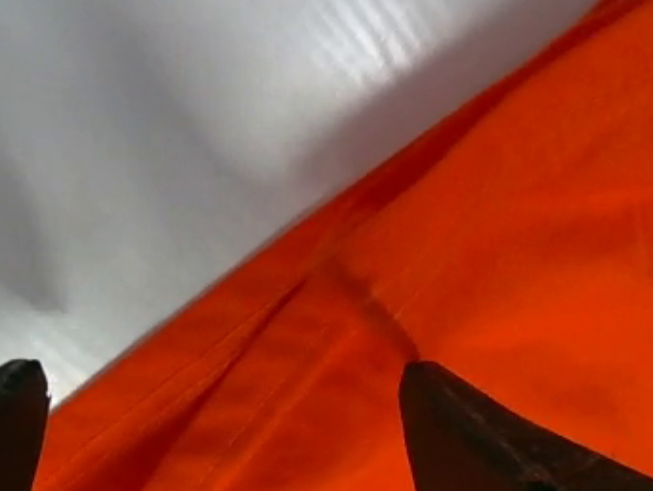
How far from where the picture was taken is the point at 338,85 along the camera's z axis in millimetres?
157

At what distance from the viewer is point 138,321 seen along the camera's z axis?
16.5cm

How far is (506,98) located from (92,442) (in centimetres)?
12.0

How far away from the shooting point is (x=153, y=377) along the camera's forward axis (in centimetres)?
16.9

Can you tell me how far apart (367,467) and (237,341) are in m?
0.050

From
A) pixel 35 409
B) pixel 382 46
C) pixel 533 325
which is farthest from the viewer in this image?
pixel 533 325

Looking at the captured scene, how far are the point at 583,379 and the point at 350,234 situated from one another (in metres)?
0.072

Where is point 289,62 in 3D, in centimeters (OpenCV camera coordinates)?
(-0.8, -3.7, 15.3)

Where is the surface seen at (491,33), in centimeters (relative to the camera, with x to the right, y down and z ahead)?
(3.4, -4.4, 16.1)

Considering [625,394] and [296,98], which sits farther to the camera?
[625,394]

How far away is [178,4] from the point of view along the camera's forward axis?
5.68 inches

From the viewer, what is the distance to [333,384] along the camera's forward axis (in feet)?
0.582

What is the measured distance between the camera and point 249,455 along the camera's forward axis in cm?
17.8

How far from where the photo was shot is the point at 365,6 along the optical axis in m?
0.153

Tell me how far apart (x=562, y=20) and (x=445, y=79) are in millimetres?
27

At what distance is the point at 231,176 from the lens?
6.25 inches

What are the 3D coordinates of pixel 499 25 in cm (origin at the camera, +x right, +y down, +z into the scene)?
(3.5, -4.5, 16.1)

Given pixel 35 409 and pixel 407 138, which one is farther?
pixel 407 138

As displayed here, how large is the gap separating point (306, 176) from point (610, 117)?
0.212 feet

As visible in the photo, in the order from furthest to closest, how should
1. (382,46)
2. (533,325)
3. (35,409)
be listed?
(533,325), (382,46), (35,409)

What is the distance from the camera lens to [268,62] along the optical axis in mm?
152

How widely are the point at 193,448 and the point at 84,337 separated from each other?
3.8 centimetres
